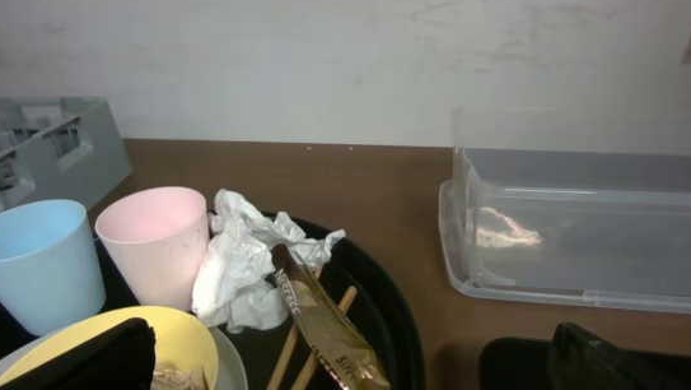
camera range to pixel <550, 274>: 0.343 m
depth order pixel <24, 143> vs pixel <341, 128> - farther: pixel <341, 128>
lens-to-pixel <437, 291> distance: 0.353 m
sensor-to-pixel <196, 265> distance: 0.309 m
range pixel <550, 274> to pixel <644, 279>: 0.078 m
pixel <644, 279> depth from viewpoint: 0.339 m
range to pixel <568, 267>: 0.344 m
